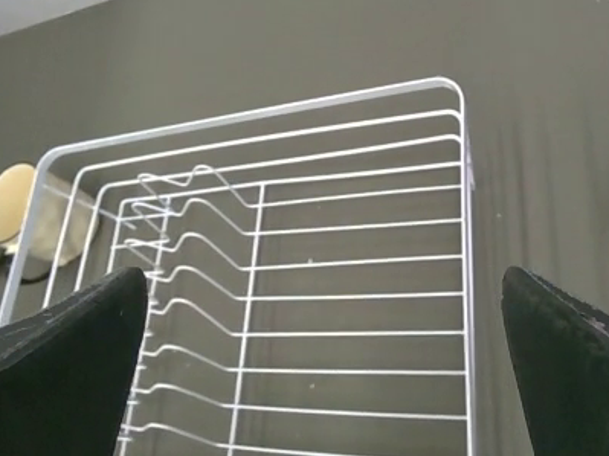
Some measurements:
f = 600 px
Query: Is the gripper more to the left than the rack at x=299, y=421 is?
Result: No
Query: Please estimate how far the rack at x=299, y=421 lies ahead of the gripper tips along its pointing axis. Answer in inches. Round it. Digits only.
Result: 4
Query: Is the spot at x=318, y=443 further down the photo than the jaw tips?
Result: Yes
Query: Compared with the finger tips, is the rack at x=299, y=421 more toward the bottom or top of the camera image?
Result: Bottom
